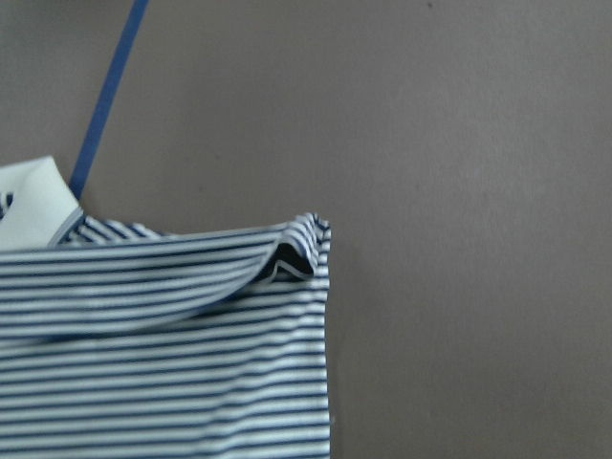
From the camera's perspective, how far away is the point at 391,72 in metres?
0.257

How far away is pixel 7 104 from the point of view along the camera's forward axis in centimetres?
27.6

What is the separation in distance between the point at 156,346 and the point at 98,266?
0.176 ft

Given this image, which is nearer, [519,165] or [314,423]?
[314,423]

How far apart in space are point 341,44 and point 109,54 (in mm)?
147

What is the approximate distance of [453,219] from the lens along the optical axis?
0.742ft

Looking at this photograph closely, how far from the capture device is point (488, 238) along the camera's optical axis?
0.222 m

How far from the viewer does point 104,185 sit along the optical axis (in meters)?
0.252

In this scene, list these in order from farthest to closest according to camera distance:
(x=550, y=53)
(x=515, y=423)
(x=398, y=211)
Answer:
1. (x=550, y=53)
2. (x=398, y=211)
3. (x=515, y=423)

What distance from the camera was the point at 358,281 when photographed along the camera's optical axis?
0.725 feet

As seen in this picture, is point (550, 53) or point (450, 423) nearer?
point (450, 423)

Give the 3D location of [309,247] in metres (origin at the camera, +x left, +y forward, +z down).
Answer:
(-0.001, 0.215, 0.009)

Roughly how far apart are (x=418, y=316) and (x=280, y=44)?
179mm

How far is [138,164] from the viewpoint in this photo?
0.254 metres

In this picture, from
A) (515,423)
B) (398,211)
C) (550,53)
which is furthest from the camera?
(550,53)

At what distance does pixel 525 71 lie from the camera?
249mm

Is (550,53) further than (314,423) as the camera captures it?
Yes

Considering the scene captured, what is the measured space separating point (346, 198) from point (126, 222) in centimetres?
12.1

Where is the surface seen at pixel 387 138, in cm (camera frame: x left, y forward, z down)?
(-4.4, 24.4, -5.0)

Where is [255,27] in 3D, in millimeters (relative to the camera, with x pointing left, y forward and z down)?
(32, 276, -125)

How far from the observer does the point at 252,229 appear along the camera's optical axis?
0.234 m

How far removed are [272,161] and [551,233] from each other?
14.9 cm

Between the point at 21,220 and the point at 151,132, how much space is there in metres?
0.084
